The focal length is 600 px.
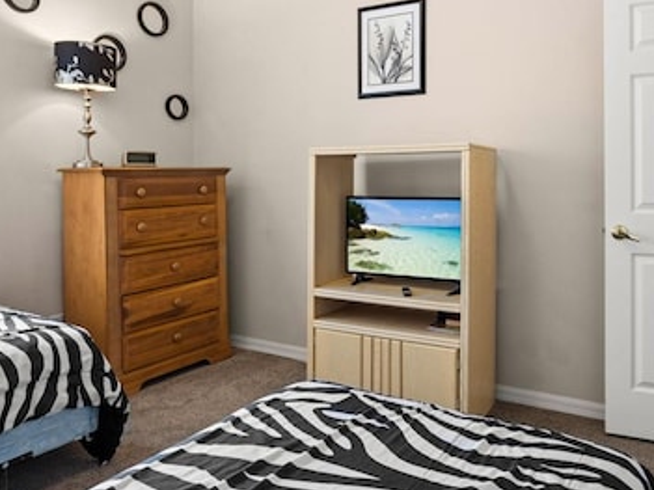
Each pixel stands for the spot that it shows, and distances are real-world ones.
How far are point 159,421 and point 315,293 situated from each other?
0.93 metres

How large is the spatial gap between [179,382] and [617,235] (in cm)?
245

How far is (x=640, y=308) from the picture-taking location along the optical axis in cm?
249

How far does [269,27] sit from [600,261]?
2.50 metres

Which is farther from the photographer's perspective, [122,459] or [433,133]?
[433,133]

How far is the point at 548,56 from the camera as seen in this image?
277 centimetres

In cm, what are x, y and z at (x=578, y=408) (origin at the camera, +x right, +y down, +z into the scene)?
(123, 79, 287)

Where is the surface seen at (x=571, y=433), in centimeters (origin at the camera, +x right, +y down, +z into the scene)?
(111, 85, 269)

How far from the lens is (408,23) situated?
3.20m

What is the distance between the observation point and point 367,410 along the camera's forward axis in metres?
1.63

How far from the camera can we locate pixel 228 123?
4.11 m

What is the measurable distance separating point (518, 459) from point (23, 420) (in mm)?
1750

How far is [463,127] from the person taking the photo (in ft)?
10.1

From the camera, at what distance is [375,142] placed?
3419mm

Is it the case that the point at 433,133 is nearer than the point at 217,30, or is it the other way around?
the point at 433,133

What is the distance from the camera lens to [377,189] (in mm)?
3410

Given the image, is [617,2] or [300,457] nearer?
[300,457]

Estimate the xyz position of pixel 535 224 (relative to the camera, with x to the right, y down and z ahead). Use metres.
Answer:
(1.05, -0.10, 2.91)

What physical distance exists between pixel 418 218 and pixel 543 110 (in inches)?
32.4

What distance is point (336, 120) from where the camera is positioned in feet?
11.8

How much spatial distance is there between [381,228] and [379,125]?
66 centimetres

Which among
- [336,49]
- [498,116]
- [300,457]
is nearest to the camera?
[300,457]

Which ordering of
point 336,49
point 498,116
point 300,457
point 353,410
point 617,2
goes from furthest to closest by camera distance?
point 336,49 → point 498,116 → point 617,2 → point 353,410 → point 300,457
